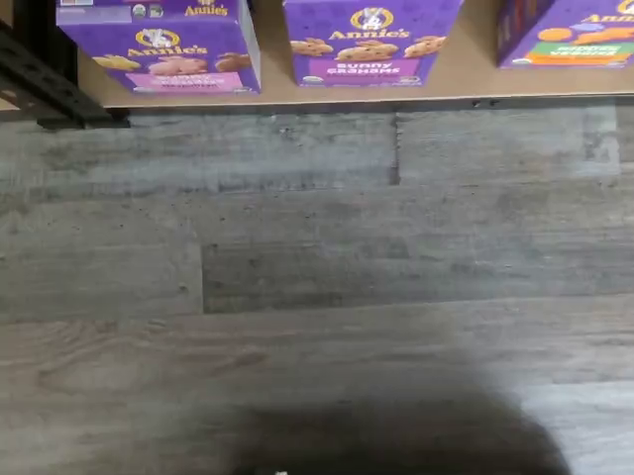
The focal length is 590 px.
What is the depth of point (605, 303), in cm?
70.4
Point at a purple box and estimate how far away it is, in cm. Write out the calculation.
Location: (355, 44)
Opposite edges: (291, 43), (443, 43)
Size in the image = 443 - 291 = 152 px
True size: about 13.5 cm
Depth = focal length * true size / size in the image = 590 * 13.5 / 152 = 52.4 cm
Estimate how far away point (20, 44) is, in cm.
48.2
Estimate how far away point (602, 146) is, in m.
0.719
